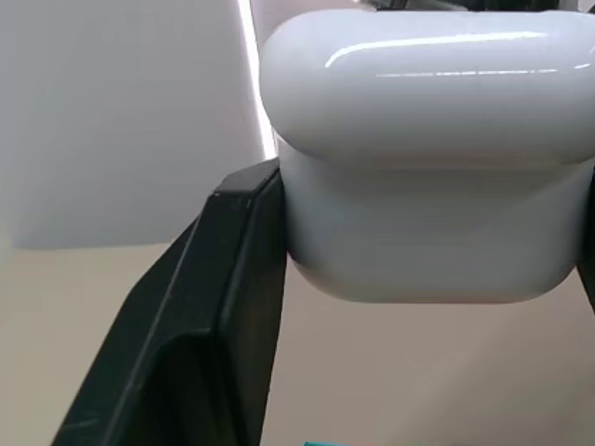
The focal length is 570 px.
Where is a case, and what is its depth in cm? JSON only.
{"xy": [448, 153], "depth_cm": 7.4}
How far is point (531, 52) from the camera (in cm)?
7.0
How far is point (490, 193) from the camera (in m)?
0.084
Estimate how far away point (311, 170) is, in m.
0.083
